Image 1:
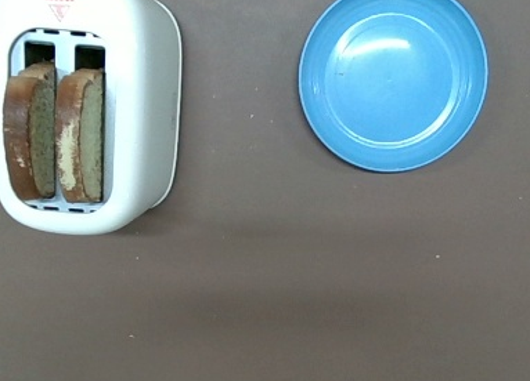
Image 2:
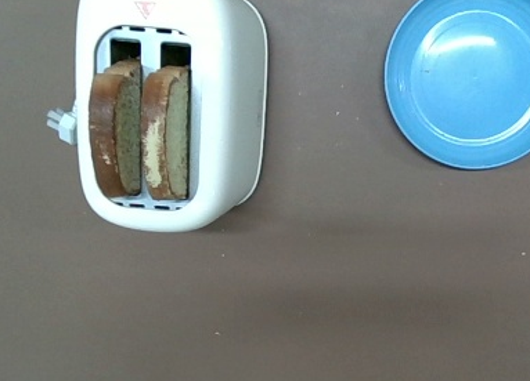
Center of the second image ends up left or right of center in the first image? left
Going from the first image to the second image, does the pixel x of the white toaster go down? no
